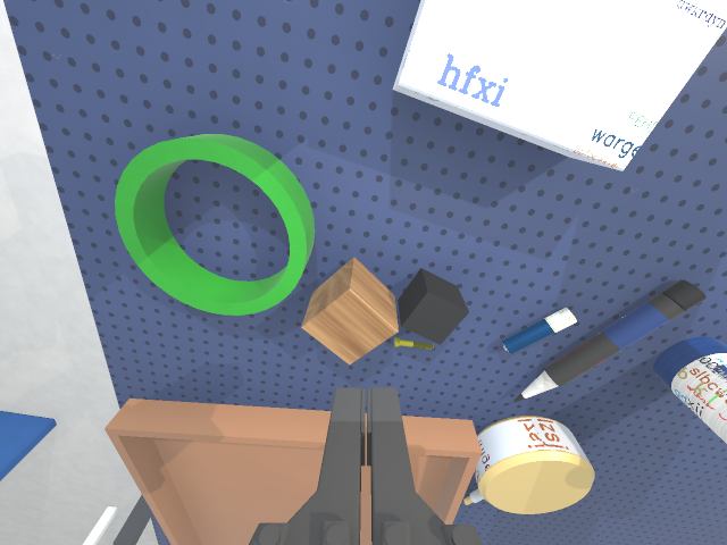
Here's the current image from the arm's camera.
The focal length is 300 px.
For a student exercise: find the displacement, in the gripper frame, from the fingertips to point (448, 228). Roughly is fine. Right 45 millimetres, up 36 millimetres, forward 86 millimetres
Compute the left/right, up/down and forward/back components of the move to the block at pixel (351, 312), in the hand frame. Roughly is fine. Left 7 millimetres, up 4 millimetres, forward 50 millimetres
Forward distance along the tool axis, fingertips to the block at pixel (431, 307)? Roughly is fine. 59 millimetres
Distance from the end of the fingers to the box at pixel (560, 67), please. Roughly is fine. 134 millimetres
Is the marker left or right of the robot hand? Right
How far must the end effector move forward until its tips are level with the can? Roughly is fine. 48 millimetres
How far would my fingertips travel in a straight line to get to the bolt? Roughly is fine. 98 millimetres
